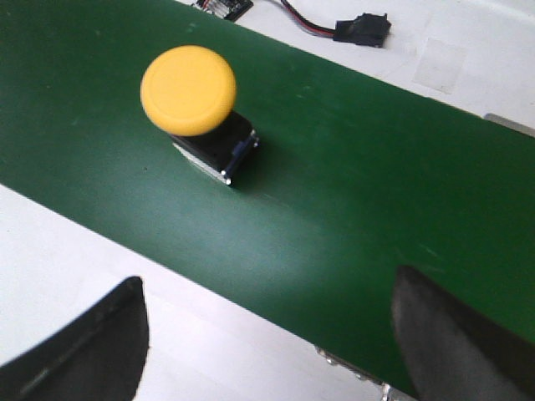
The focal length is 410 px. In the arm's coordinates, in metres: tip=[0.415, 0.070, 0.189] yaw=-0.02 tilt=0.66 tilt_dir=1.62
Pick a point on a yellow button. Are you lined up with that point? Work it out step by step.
Yellow button: at (188, 85)
Going straight down, the gripper lands at: (285, 310)
Error right in the image ~ -0.032 m
Error up in the image ~ 0.079 m
Image right, in the arm's axes = (cos(yaw), sin(yaw)) = (cos(-0.02), sin(-0.02)) = (1.000, -0.020)
Image up, in the arm's axes = (-sin(yaw), cos(yaw)) = (0.020, 1.000)
Move = error right * image right + error up * image up = -0.032 * (1.000, -0.020) + 0.079 * (0.020, 1.000) = (-0.030, 0.080) m
New position = tip + move = (0.415, 0.070) + (-0.030, 0.080) = (0.385, 0.150) m
Distance to move = sqrt((-0.030)**2 + 0.080**2) = 0.085 m
Lined up (within 0.02 m)? 0.085 >= 0.02, so no
